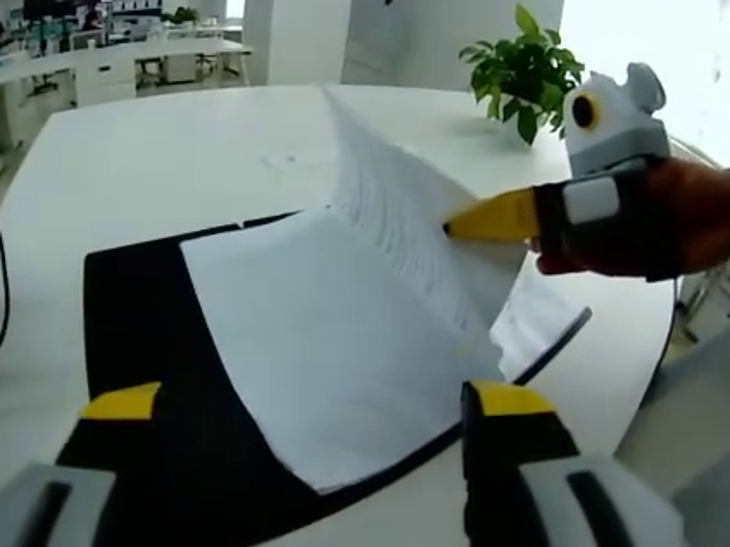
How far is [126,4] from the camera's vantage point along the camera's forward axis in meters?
4.307

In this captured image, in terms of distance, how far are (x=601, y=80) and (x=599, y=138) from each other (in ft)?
0.129

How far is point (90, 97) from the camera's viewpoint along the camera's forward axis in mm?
1519

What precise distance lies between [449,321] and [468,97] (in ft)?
4.689

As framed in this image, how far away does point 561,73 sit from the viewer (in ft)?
2.522

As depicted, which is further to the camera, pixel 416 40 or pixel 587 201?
pixel 416 40

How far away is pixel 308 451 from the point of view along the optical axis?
0.219 metres

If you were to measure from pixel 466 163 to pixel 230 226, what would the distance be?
507 millimetres

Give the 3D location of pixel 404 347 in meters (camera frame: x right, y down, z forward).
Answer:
(0.034, 0.062, 0.300)

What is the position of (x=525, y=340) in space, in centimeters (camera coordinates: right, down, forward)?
(15.4, 6.8, 32.2)

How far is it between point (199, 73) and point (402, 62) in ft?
9.631

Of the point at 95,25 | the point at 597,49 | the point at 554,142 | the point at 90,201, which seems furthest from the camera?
the point at 95,25

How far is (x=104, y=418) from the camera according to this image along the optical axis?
0.071 meters

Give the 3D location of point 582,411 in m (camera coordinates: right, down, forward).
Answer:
(0.201, 0.131, 0.273)

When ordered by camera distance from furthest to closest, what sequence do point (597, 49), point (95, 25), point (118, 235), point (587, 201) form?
1. point (95, 25)
2. point (597, 49)
3. point (118, 235)
4. point (587, 201)

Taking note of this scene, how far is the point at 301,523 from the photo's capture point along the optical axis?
18.1 centimetres

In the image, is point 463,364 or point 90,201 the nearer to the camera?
point 463,364

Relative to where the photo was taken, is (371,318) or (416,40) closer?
(371,318)

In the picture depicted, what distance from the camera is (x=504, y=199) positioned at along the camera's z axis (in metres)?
0.174

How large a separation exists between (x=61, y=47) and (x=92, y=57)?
325.0 centimetres

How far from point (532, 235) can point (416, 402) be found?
150 millimetres

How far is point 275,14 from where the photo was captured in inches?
85.65

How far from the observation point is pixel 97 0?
2.625 m
